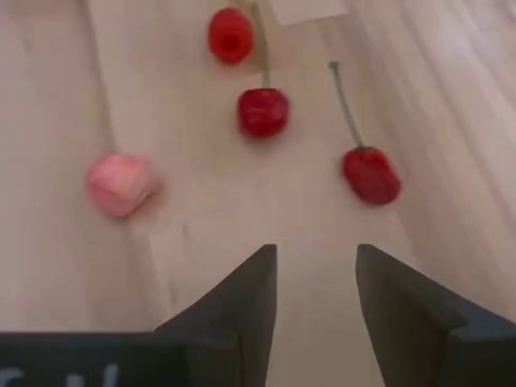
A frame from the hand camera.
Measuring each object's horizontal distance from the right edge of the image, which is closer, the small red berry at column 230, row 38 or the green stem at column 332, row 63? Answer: the green stem
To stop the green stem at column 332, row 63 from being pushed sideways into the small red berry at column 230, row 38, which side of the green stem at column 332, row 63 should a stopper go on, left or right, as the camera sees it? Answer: left
